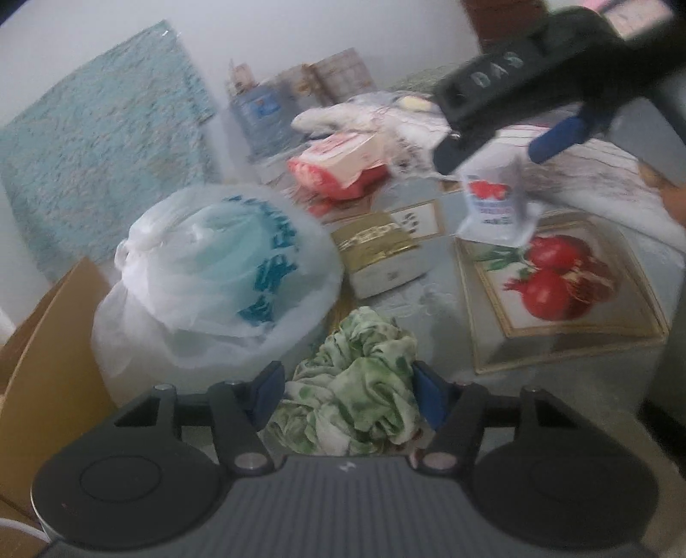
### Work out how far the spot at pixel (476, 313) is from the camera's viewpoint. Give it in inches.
7.1 in.

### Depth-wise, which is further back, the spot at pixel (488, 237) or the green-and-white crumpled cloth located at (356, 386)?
The spot at pixel (488, 237).

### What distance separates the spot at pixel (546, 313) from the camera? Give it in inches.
6.2 in.

